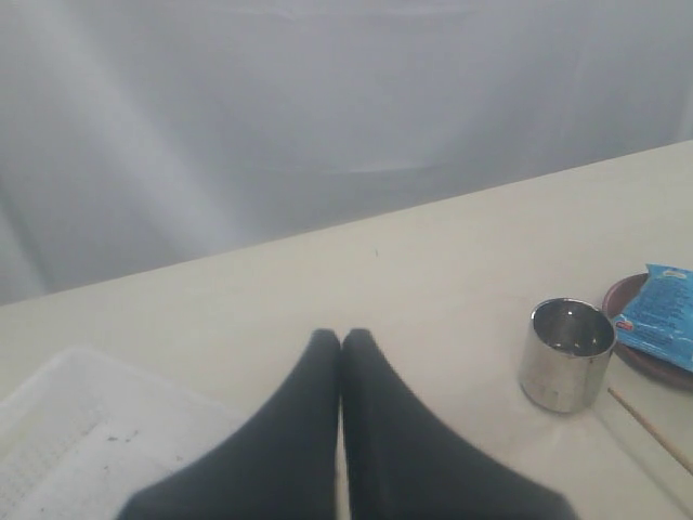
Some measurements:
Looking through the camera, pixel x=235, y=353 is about 0.550 m away.
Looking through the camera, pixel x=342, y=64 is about 0.877 m away.
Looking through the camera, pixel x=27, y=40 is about 0.709 m away.
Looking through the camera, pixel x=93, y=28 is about 0.731 m away.
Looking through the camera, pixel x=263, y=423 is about 0.076 m away.
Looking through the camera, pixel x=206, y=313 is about 0.602 m away.
